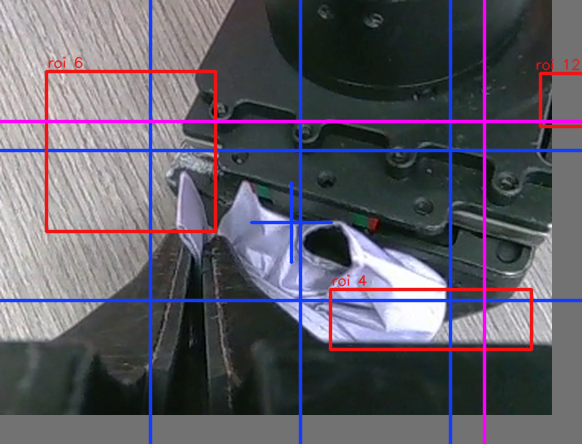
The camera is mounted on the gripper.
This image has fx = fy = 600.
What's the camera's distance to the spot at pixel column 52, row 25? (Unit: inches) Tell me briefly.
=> 8.5 in or so.
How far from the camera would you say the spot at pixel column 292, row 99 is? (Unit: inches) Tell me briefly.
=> Approximately 5.1 in.
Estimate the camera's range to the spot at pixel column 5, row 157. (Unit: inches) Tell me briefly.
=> Depth: 8.0 in.
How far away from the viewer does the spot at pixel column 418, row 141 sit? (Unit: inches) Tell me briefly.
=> The spot at pixel column 418, row 141 sits about 4.8 in away.
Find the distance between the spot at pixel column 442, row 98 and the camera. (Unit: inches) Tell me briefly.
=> I'd estimate 5.0 in.
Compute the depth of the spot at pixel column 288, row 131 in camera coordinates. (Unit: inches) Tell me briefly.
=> It's 5.2 in away.
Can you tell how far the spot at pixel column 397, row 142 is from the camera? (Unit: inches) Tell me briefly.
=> Roughly 4.9 in from the viewpoint.
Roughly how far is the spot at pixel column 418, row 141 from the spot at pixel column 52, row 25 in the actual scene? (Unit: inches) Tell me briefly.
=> Just about 6.2 in.
